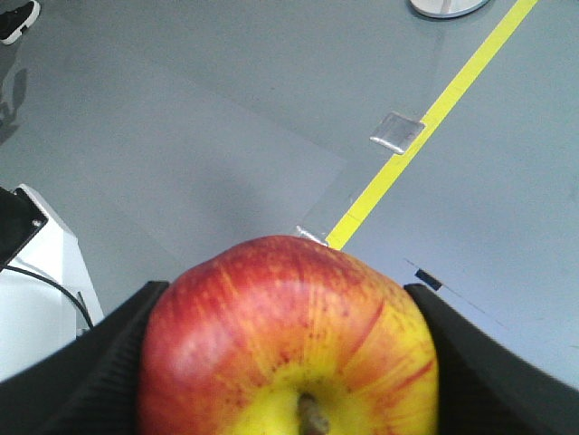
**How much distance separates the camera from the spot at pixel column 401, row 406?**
9.1 cm

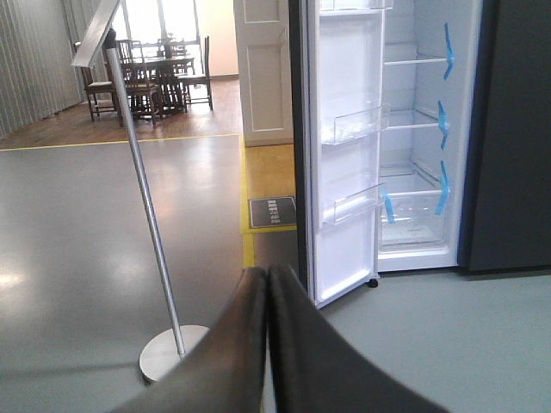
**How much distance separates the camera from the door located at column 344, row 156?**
144.7 cm

